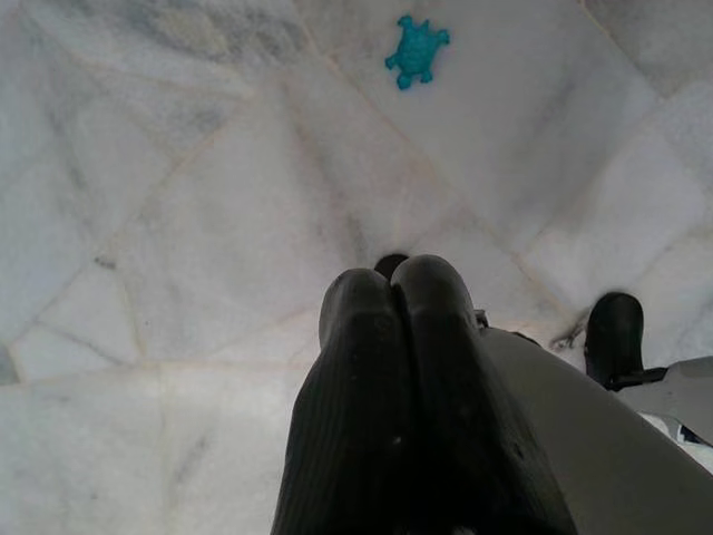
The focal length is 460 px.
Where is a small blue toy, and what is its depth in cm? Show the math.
Location: (414, 50)
Edge pixels: (399, 86), (428, 21)
Span in pixels = sqrt((428 - 399)^2 + (86 - 21)^2) = 71 px
Physical span: about 8.9 cm
Depth = focal length * physical span / span in pixels = 460 * 8.9 / 71 = 57.7 cm
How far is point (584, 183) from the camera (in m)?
0.603
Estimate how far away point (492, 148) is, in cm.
60.2
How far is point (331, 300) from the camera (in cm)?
9.7
